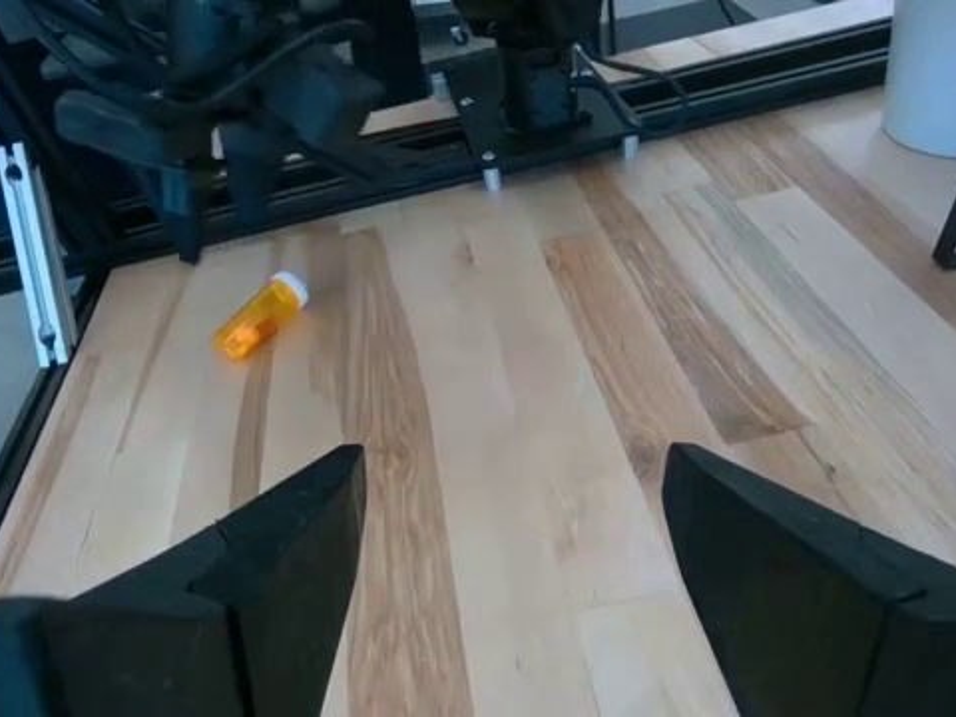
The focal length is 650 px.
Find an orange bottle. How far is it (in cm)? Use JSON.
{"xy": [263, 315], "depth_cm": 40.8}
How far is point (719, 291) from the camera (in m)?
0.368
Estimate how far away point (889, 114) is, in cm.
44.4
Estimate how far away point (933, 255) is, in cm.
35.3
